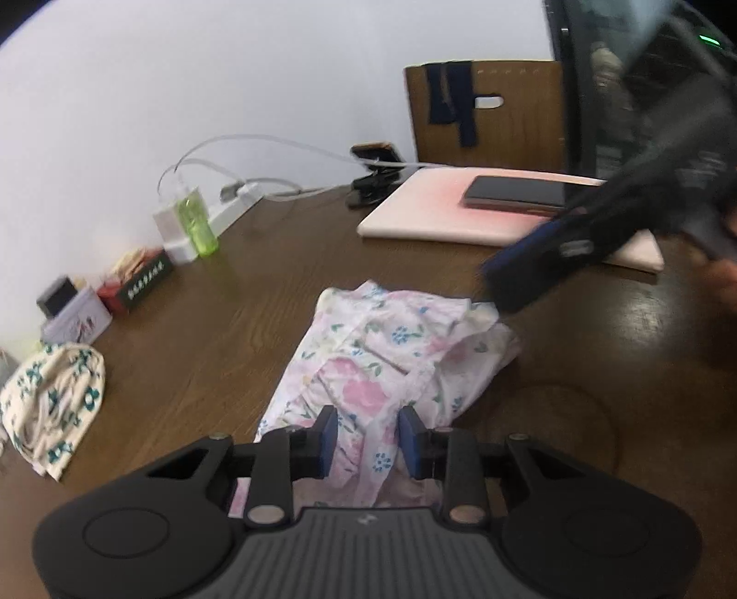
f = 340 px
Find a dark phone and give the pixel.
Answer:
<516, 191>
What distance separates the spot at <555, 168> from the camera? No need to be exact.
Answer:
0.71 meters
Does the photo show a pink floral garment? (yes/no)
Answer:
yes
Of the spot at <194, 391> and the pink board @ <433, 217>, is the latter farther from the camera? (yes/no)
Answer:
yes
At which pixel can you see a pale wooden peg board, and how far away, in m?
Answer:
not found
For this image, is the brown desk @ <194, 350> less than 0.4 meters away from the camera? (yes/no)
Answer:
yes
